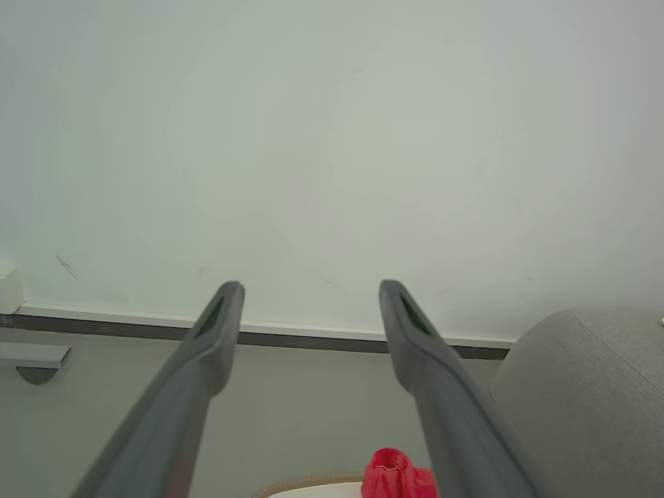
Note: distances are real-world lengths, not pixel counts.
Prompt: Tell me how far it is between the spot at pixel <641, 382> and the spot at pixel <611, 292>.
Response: Approximately 540 millimetres.

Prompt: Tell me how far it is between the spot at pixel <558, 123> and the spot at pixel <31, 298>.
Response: Approximately 1130 millimetres.

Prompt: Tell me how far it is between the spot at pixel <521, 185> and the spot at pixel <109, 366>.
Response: Approximately 931 millimetres.

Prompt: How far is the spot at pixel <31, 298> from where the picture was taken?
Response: Approximately 659 millimetres.

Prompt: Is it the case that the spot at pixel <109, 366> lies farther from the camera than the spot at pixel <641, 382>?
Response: Yes.

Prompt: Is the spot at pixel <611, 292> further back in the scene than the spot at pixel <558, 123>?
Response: Yes.

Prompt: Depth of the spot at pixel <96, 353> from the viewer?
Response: Approximately 675 millimetres.

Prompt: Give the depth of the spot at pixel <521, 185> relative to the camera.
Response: Approximately 715 millimetres.

